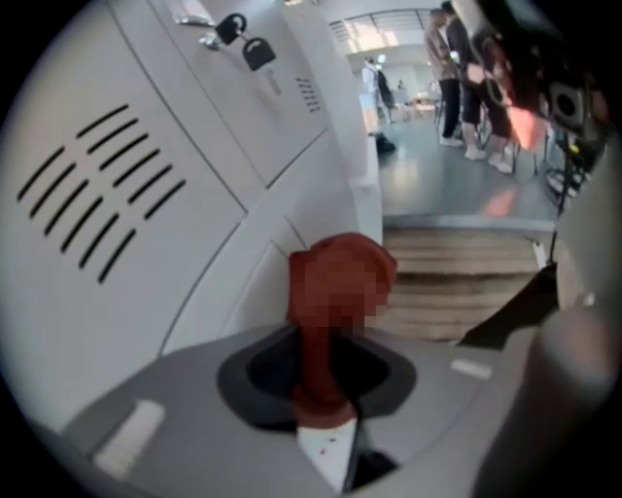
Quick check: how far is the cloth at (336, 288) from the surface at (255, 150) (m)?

0.127 m

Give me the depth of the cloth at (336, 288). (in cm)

10.1 cm

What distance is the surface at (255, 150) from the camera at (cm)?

10.2 cm

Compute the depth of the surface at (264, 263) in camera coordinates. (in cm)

12.0 cm

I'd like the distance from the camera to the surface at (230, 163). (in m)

0.085 m

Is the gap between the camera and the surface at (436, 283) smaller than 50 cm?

Nope

